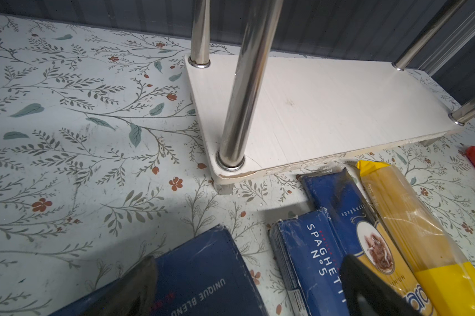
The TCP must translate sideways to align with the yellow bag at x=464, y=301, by 9 in to the right.
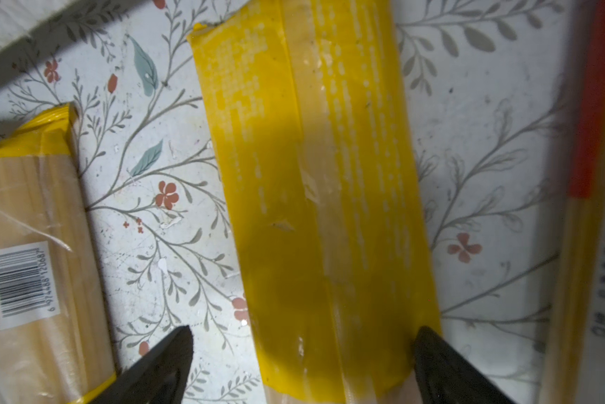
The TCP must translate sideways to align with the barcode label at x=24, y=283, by 6 in to the left.
